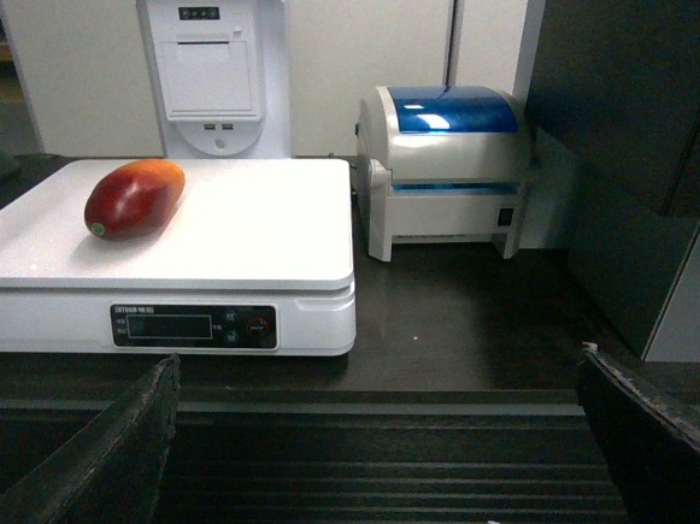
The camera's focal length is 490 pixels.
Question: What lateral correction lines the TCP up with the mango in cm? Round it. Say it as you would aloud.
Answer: left by seventeen centimetres

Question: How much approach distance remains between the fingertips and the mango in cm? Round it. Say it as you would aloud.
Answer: twenty-nine centimetres

